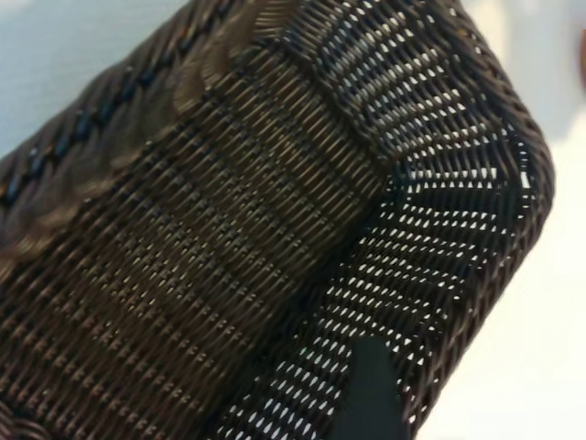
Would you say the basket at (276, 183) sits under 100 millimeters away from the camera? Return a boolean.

False

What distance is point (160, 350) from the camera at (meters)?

Close to 0.253 meters.

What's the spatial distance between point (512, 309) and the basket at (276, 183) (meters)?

Approximately 0.232 meters.

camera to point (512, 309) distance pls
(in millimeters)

I'd say 381 millimeters.

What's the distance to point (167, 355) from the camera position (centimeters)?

It's roughly 25.5 centimeters from the lens.

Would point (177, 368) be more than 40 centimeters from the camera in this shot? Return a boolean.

False

